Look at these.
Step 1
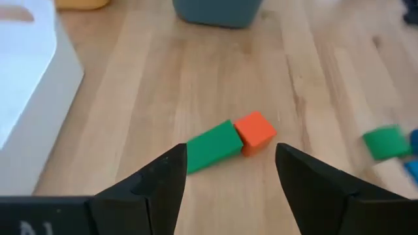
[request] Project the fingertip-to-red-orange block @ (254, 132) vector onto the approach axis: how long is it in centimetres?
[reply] That'd be 9 cm.
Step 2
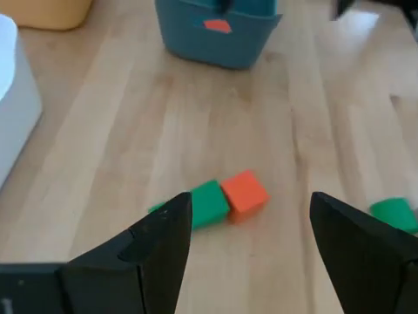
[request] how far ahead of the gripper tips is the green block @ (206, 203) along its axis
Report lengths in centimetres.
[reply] 11 cm.
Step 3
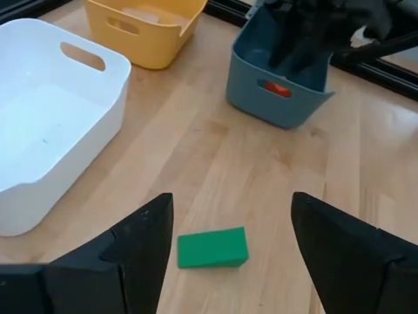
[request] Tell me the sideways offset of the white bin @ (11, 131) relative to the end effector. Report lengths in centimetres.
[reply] 22 cm to the left to line up with the white bin @ (11, 131).
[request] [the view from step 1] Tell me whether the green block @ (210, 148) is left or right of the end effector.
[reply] Left, I think.
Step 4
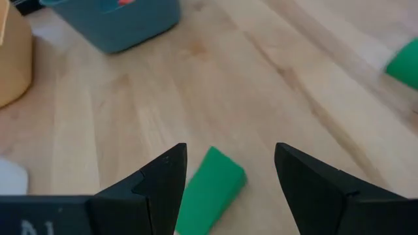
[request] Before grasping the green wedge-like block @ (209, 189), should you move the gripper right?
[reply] No.
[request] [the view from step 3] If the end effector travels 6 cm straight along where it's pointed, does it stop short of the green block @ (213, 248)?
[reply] Yes.
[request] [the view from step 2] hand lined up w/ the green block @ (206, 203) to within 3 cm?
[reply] No.
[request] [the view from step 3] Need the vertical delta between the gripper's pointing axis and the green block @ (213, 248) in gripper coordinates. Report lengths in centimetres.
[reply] Estimate: 11 cm down.
